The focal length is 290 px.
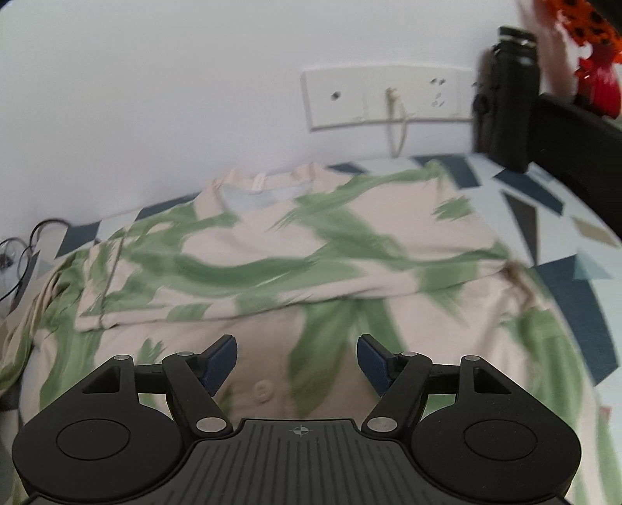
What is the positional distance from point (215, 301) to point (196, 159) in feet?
0.883

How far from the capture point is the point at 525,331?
0.175 meters

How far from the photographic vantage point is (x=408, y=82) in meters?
0.352

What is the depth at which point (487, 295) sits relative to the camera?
206 millimetres

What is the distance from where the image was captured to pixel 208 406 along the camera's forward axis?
0.214 ft

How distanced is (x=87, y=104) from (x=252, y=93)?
258mm

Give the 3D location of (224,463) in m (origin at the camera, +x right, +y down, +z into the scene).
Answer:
(-0.013, 0.036, 0.045)

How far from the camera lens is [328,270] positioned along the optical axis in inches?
9.36

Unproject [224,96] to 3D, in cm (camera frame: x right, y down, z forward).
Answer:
(-10.0, -24.2, 34.7)

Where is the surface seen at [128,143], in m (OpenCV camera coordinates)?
(-0.256, -0.194, 0.363)

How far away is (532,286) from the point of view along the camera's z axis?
18.9cm

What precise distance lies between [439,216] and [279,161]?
0.842 feet

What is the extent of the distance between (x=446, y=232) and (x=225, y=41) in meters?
0.360

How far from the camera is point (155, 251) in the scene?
30.5 centimetres

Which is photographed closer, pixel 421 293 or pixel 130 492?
pixel 130 492

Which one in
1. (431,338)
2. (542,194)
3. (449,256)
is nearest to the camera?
(431,338)

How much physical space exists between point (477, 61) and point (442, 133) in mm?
156

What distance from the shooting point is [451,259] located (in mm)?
217

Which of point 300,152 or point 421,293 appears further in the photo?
point 300,152

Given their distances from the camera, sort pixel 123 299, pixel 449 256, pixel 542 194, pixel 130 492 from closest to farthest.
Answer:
pixel 130 492 < pixel 449 256 < pixel 123 299 < pixel 542 194

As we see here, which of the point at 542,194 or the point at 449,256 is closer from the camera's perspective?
the point at 449,256

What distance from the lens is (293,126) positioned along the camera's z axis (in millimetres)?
390

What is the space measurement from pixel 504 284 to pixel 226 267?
0.252 meters
